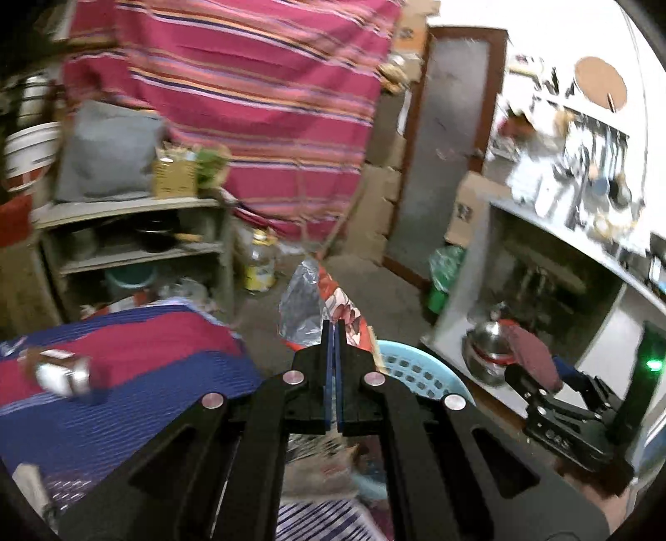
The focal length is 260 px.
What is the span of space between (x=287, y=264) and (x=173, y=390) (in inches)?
50.92

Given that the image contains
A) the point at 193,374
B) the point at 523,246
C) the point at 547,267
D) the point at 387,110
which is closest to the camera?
the point at 193,374

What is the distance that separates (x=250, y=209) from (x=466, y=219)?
1.209 m

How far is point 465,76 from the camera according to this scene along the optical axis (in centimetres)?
110.7

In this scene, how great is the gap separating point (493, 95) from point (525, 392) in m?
1.568

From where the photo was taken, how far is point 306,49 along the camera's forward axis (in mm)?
989

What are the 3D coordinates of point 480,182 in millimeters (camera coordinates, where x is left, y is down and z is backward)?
(-813, -457, -1198)

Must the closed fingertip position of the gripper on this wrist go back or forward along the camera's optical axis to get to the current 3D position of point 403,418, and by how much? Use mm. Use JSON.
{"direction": "back", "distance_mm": 71}

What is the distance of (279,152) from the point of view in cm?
130.6

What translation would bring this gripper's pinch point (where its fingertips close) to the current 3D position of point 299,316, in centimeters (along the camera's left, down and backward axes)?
(2.0, -0.4, -2.1)

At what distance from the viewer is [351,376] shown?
86 millimetres

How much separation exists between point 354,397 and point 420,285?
5.599ft

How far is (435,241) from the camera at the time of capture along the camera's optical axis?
1546mm

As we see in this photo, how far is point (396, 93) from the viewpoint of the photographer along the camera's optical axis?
1.464 m

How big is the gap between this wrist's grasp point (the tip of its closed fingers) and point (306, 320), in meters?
0.024

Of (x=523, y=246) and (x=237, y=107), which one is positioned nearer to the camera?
(x=523, y=246)

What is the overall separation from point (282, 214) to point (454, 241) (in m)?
1.007

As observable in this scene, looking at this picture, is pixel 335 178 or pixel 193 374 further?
pixel 335 178

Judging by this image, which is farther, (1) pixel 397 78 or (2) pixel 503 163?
(1) pixel 397 78

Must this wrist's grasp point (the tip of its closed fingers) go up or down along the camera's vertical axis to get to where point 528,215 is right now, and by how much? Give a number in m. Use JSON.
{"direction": "up", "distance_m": 0.192}

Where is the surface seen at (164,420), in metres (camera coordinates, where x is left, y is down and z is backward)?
(0.188, 0.173, -0.203)

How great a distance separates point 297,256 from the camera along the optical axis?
1.574m

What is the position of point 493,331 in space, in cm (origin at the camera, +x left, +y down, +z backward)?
(-63.6, 26.2, -85.3)

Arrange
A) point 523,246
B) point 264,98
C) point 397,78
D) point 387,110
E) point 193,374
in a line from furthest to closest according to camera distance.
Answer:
point 387,110 → point 397,78 → point 264,98 → point 523,246 → point 193,374

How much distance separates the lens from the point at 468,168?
1275 mm

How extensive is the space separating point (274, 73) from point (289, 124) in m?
0.308

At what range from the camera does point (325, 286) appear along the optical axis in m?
0.149
